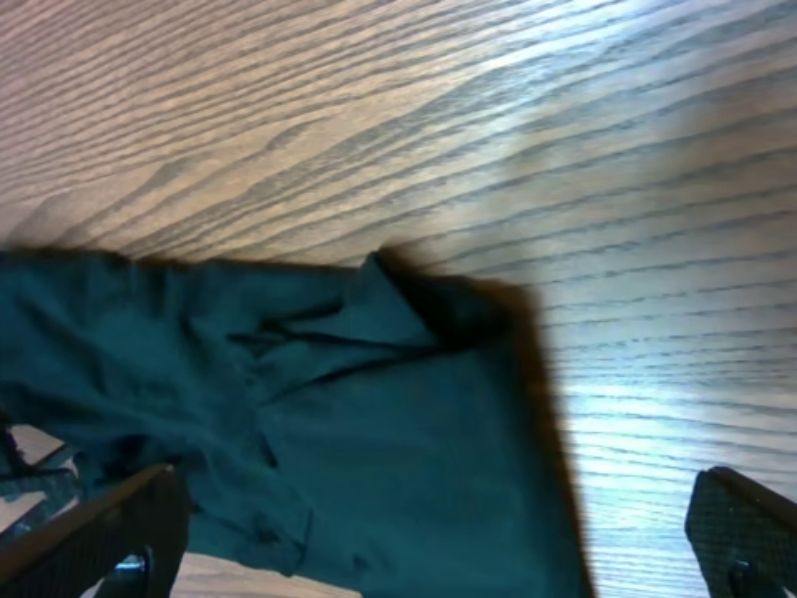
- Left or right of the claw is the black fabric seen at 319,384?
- Left, that's it.
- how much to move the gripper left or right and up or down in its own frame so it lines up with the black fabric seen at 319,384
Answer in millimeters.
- It's 51 millimeters to the left and 58 millimeters down in the gripper's frame.
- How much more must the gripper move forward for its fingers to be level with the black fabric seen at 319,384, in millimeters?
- 121 millimeters more.
